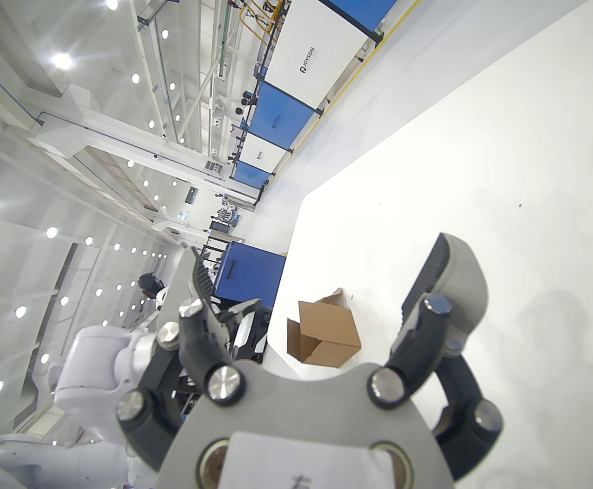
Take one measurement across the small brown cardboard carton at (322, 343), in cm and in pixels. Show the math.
Actual size ≈ 12.0 cm
Opposite edges: (309, 303), (330, 366)
Size in the image = √((330 − 309)² + (366 − 303)²) = 66 px
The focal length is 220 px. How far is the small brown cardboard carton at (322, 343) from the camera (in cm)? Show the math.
Depth = focal length × actual size / size in the image = 220 × 12.0 / 66 = 40.0 cm
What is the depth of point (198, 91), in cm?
521.7
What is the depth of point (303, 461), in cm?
4.4
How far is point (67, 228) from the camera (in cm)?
397.4
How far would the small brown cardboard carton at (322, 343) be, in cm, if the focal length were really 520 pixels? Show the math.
Depth = focal length × actual size / size in the image = 520 × 12.0 / 66 = 94.5 cm
